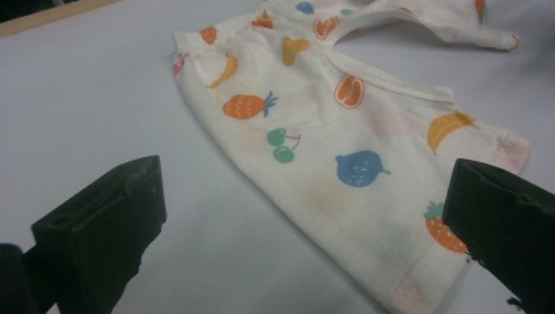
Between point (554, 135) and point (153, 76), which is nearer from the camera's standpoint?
point (554, 135)

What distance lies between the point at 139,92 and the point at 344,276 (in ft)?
0.68

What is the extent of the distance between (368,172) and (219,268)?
0.10 meters

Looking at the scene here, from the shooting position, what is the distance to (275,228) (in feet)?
0.51

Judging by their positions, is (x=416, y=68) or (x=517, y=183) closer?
(x=517, y=183)

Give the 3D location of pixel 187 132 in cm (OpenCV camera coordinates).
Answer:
(-6.4, -1.8, 20.3)

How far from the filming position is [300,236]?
0.15 metres

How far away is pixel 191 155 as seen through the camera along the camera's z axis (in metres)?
0.19

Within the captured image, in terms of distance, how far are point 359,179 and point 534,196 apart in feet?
0.37

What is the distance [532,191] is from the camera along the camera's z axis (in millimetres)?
65

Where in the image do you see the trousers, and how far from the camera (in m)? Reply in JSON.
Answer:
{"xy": [340, 131], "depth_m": 0.200}

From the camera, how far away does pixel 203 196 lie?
0.558 feet

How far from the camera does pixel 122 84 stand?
0.785ft

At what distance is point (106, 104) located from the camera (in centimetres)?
22.4

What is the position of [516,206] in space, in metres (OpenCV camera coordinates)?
(0.054, 0.011, 0.064)

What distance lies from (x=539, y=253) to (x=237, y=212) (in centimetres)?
13.0

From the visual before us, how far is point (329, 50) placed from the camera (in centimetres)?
25.1
